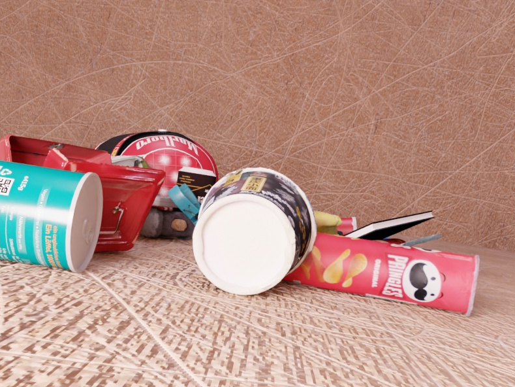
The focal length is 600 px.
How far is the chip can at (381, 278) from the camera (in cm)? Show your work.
Opposite edges: (309, 255), (477, 286)
Physical size across the view ≈ 20.5 cm
Apparent size = sqrt((477 - 309)^2 + (286 - 255)^2) = 171 px
Depth = focal length * physical size / apparent size = 600 * 20.5 / 171 = 71.9 cm
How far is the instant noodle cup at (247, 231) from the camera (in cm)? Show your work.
Opposite edges: (254, 167), (254, 294)
Physical size across the view ≈ 13.7 cm
Apparent size = 294 - 167 = 127 px
Depth = focal length * physical size / apparent size = 600 * 13.7 / 127 = 64.7 cm
